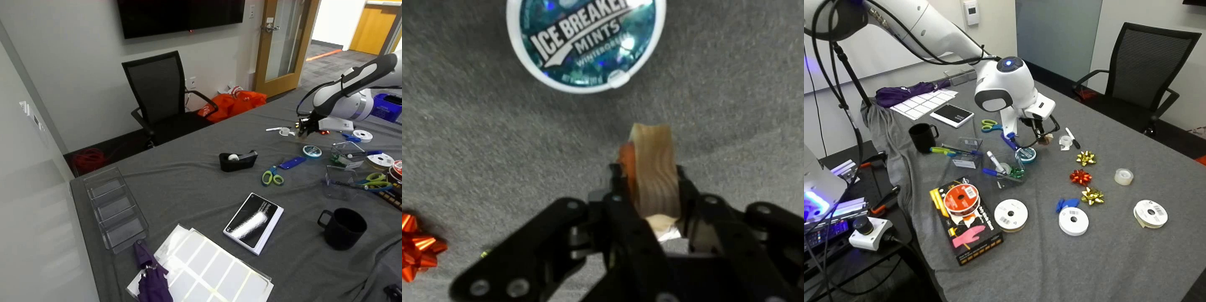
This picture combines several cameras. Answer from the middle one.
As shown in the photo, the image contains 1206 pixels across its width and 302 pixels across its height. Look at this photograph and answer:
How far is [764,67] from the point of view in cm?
21.2

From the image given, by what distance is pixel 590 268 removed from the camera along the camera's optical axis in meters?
0.34

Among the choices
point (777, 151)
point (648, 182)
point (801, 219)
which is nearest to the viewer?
point (801, 219)

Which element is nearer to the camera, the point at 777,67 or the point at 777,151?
the point at 777,67

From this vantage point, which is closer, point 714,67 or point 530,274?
point 530,274

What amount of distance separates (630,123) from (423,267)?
0.638 feet

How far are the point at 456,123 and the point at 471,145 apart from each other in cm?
1.9

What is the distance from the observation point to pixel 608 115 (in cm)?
21.1

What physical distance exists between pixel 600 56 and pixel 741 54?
0.323ft

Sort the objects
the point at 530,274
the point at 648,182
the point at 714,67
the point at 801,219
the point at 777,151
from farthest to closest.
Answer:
the point at 777,151 > the point at 714,67 > the point at 648,182 > the point at 801,219 > the point at 530,274

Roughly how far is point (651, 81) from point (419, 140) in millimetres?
154

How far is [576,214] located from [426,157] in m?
0.14

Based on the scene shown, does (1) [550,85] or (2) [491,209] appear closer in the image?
(1) [550,85]

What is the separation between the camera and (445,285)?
0.985 ft

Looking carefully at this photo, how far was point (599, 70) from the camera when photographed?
0.17m

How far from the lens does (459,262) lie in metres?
0.28

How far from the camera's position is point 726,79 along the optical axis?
21.2 centimetres

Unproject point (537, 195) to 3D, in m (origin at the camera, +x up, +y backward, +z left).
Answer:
(-0.036, -0.247, 0.053)

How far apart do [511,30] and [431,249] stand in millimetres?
191

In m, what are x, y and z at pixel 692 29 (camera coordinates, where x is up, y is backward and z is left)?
(0.072, -0.184, -0.053)

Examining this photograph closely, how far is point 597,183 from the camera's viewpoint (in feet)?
0.83

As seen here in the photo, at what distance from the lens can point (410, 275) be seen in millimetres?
232

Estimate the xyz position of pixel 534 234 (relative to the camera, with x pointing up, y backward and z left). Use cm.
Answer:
(-2.7, -10.1, 2.3)
